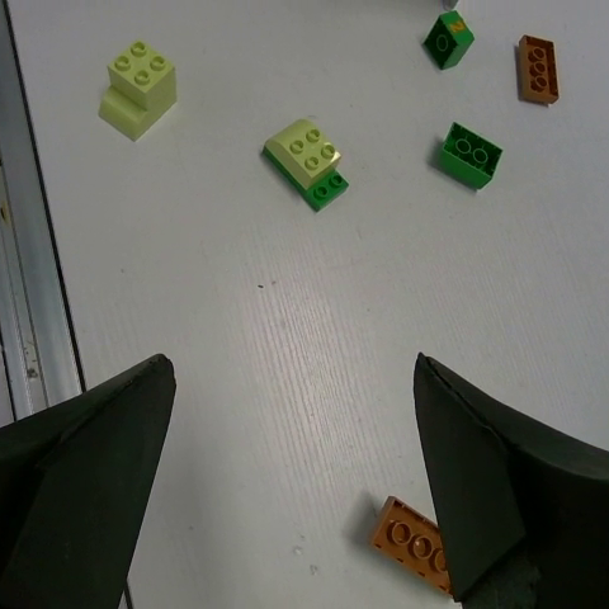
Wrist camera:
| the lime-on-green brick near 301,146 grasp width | 3.8 cm |
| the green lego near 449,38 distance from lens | 42.4 cm |
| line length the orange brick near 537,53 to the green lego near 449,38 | 10.5 cm |
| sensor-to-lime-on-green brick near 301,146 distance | 35.5 cm |
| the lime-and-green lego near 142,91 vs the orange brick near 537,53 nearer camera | The lime-and-green lego |
